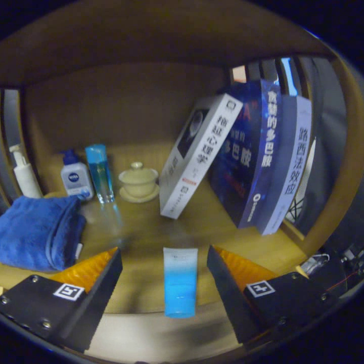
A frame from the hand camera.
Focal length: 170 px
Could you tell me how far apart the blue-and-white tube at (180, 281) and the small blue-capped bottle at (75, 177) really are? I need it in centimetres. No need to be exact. Straight-line distance, the blue-and-white tube at (180, 281) to the small blue-capped bottle at (75, 177): 30 cm.
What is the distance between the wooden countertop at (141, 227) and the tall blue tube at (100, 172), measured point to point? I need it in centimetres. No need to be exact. distance from the wooden countertop at (141, 227) to the tall blue tube at (100, 172) is roughly 15 cm
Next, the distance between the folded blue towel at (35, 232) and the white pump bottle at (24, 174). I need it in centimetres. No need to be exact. The distance from the folded blue towel at (35, 232) to the white pump bottle at (24, 174) is 18 cm.
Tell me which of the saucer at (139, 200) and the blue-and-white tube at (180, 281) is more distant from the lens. Depth comparison of the saucer at (139, 200) and the blue-and-white tube at (180, 281): the farther is the saucer.
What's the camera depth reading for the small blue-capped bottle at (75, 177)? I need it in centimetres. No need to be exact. The estimated depth of the small blue-capped bottle at (75, 177) from the camera is 30 cm.
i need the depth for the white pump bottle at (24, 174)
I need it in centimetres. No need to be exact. The white pump bottle at (24, 174) is at a depth of 22 cm.
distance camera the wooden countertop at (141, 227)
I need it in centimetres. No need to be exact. The camera sees the wooden countertop at (141, 227) at a depth of 26 cm.
